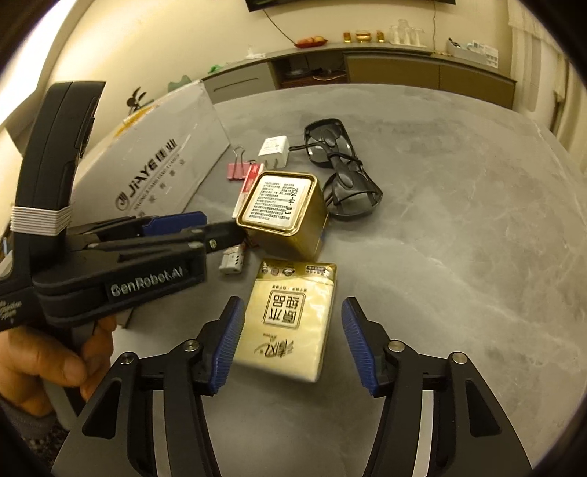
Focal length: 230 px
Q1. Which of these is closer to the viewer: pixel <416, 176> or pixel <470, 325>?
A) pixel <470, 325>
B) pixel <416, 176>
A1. A

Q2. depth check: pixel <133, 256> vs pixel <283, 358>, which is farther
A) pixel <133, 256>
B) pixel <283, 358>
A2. B

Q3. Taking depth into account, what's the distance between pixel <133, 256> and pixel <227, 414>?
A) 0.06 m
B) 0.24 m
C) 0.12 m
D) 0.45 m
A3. C

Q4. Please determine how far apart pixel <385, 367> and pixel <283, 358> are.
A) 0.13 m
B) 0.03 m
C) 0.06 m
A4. C

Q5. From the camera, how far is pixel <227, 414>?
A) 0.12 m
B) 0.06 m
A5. A

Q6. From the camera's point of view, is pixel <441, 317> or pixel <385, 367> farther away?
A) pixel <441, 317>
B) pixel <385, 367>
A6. A

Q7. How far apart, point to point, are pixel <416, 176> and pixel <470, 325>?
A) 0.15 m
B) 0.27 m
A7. A

